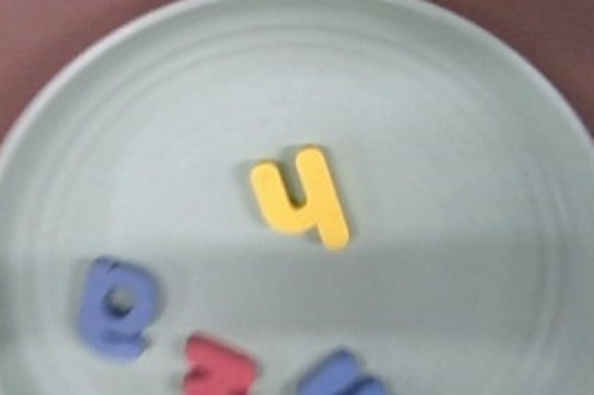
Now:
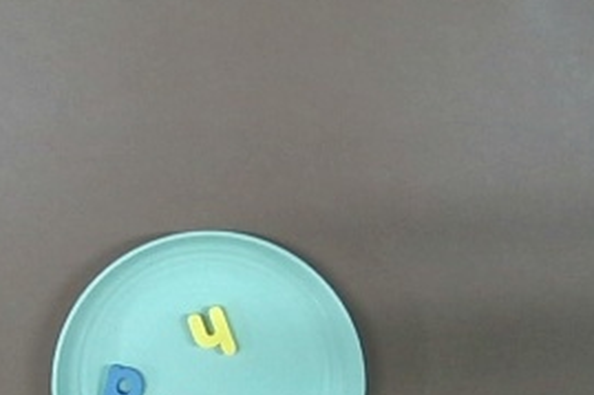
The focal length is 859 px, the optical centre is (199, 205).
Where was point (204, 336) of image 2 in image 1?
[283, 209]
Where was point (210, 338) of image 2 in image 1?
[297, 214]
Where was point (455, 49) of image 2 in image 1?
out of view
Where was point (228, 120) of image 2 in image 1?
out of view
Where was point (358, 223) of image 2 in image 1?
out of view
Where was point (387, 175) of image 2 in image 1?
out of view
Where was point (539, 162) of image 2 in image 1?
out of view
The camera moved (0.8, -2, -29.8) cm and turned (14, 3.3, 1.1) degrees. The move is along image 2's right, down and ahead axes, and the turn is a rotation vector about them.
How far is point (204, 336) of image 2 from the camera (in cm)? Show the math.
Same point in image 1: (283, 209)
Lens distortion: small
Corrected for the turn = (283, 209) rotated by (-14, -3.3, -1.1) degrees = (237, 422)
Disparity in y = 422 − 336 = 86 px
Pixels from centre = 422 − 205 = 217 px
Depth = (focal length × move down − pixels from centre × move ahead) ÷ disparity = (859 × (-2) − 217 × (-29.8)) ÷ 86 = (-1718 − (-6466.6)) ÷ 86 = 4748.6 ÷ 86 = 55.2 cm
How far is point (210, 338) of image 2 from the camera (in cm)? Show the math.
Same point in image 1: (297, 214)
Lens distortion: small
Corrected for the turn = (297, 214) rotated by (-14, -3.3, -1.1) degrees = (252, 427)
Disparity in y = 427 − 338 = 89 px
Pixels from centre = 427 − 205 = 222 px
Depth = (focal length × move down − pixels from centre × move ahead) ÷ disparity = (859 × (-2) − 222 × (-29.8)) ÷ 89 = (-1718 − (-6615.6)) ÷ 89 = 4897.6 ÷ 89 = 55.0 cm
